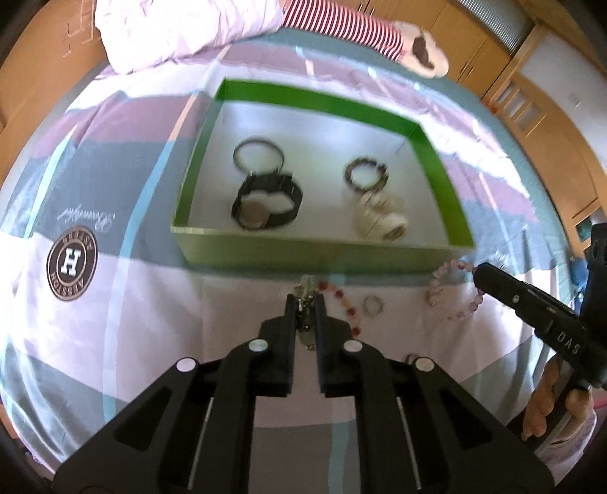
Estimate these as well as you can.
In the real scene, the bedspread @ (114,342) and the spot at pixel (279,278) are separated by 17.2 cm, point to point.
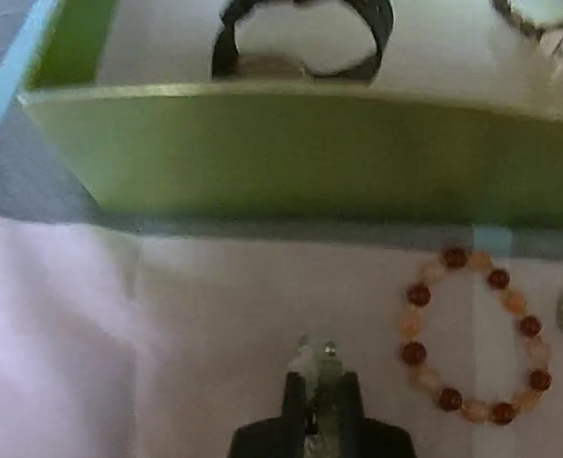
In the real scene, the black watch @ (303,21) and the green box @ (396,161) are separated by 10.8 cm, point to point.
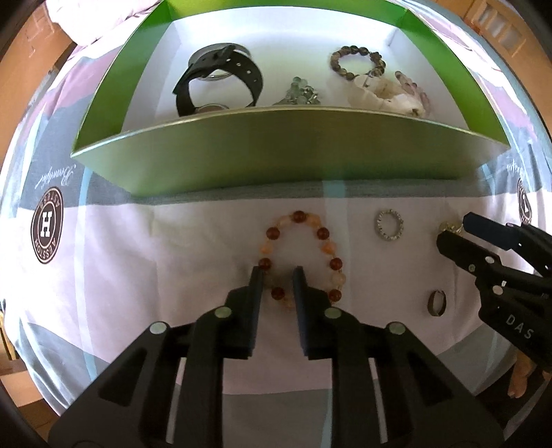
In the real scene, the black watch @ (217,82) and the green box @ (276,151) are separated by 12.1 cm, point to point.
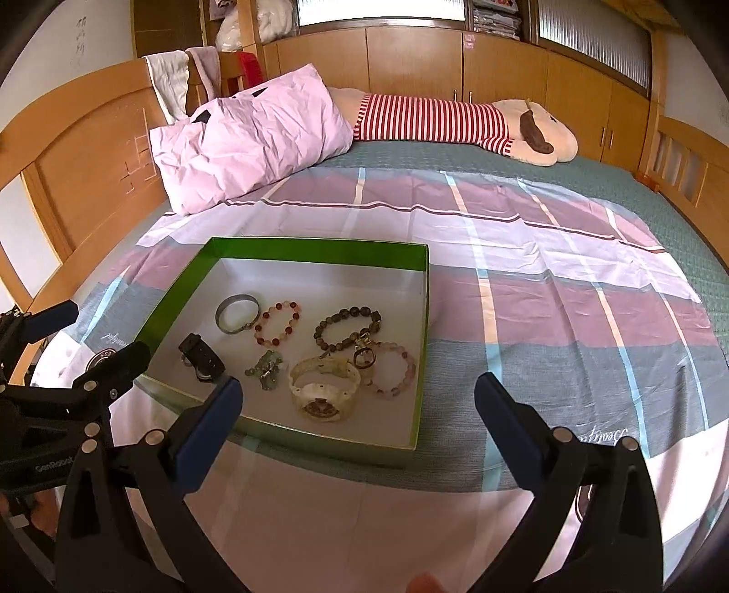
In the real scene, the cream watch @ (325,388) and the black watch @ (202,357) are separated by 11.8 cm, point to point.
